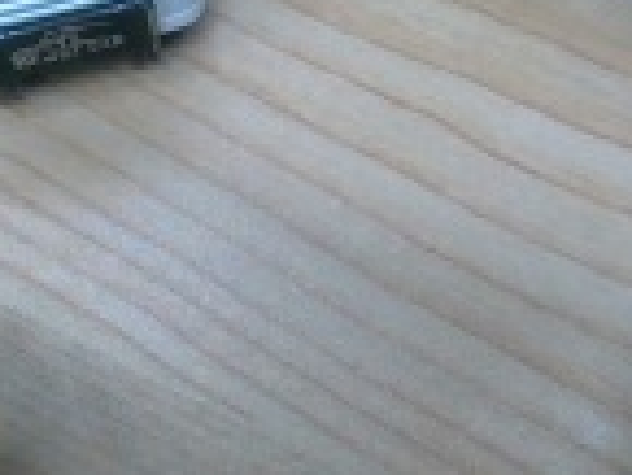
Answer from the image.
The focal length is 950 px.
Prompt: distance camera the spot at (159,285)
Response: Its depth is about 11.2cm.

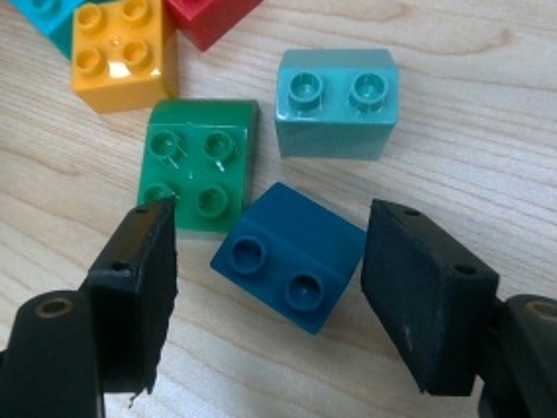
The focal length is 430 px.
Prompt: distance camera the spot at (193,381)
Response: Its depth is about 12.9cm.

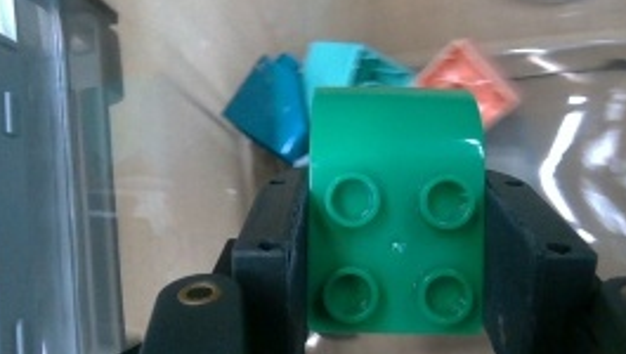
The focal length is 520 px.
Prompt: distance camera the green four-stud brick located at (398,227)
Response: Its depth is about 10.0cm.

